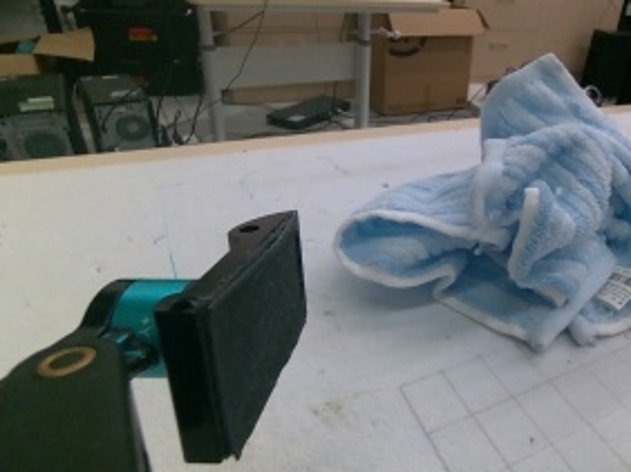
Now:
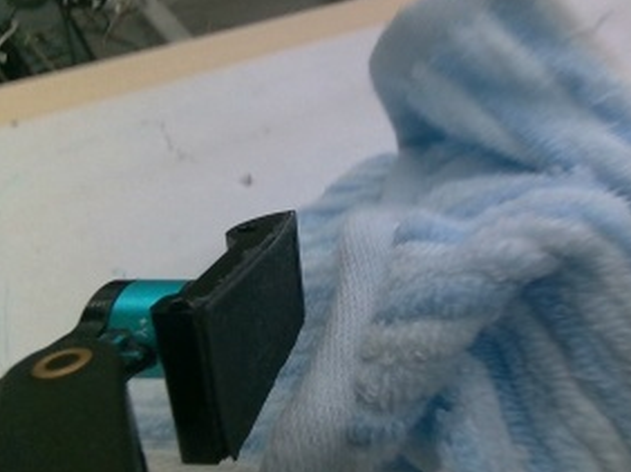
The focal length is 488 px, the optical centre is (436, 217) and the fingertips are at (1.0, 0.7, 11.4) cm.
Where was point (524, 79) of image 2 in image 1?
[555, 104]
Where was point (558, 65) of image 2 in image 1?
[569, 101]
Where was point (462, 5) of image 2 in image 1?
[530, 77]
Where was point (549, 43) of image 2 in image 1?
[565, 93]
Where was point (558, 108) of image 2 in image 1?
[569, 118]
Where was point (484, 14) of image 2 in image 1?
[538, 80]
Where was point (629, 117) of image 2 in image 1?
[600, 124]
